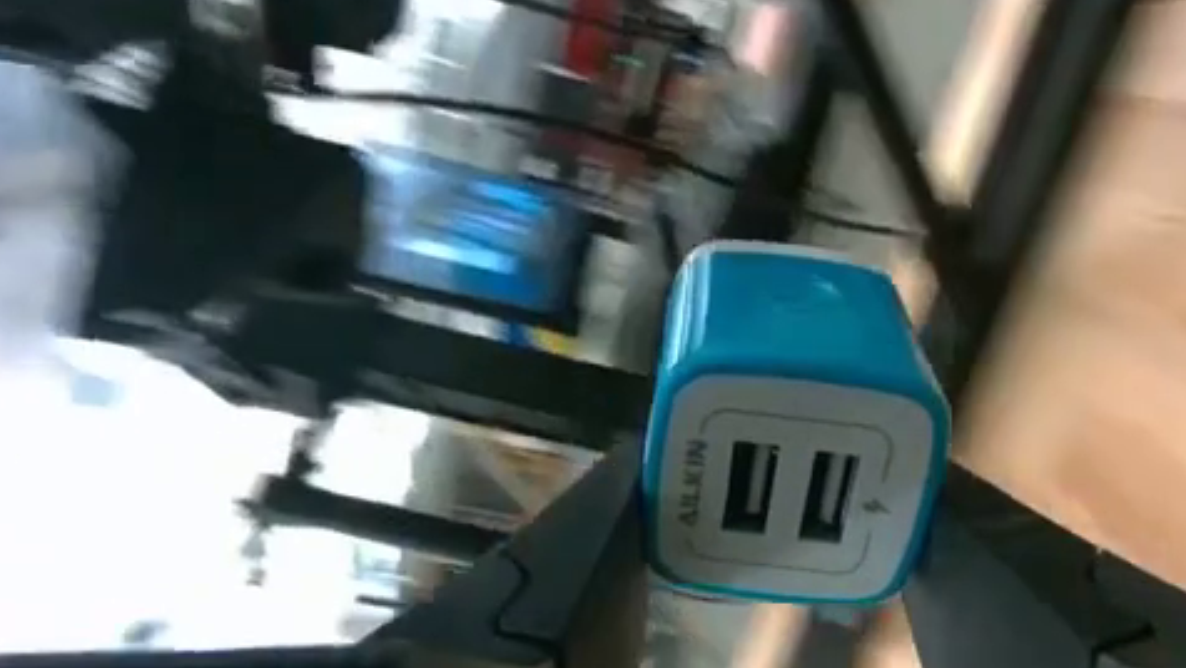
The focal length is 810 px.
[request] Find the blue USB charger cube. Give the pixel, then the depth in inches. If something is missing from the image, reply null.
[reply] x=793, y=459, 3.5 inches
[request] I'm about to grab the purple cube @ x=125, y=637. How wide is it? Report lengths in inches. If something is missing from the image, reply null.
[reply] null
